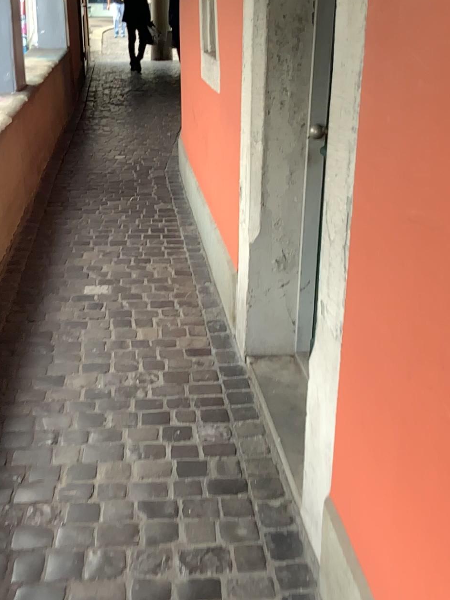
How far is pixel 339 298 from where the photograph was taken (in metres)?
1.65

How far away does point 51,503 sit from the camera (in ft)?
6.80

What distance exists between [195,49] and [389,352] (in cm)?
278

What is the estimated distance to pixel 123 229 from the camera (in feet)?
13.9

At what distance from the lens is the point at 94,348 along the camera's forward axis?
2.92 meters

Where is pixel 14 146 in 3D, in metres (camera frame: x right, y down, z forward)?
(-1.16, -0.85, 4.18)

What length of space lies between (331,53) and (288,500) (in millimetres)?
1288

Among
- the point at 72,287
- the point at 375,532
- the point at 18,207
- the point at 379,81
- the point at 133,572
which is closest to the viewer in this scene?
the point at 379,81

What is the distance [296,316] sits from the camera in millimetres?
2706

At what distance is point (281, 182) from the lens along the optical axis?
2547mm

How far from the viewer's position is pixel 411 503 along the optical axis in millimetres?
1220

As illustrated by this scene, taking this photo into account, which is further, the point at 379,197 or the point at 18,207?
the point at 18,207

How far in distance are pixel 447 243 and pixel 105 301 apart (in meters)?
2.43

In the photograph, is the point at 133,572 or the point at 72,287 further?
the point at 72,287

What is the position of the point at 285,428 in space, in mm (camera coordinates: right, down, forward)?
(190, 402, 2425)

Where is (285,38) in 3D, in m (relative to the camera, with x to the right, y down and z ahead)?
(0.19, -0.82, 2.40)

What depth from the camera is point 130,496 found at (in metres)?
2.11

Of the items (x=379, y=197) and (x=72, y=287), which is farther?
(x=72, y=287)

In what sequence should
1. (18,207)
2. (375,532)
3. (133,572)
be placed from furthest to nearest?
1. (18,207)
2. (133,572)
3. (375,532)

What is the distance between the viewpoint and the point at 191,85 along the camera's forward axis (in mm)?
3852

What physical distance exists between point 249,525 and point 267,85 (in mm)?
1343

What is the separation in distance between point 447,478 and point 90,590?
3.40 ft

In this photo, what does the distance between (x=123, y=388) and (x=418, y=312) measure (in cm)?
166
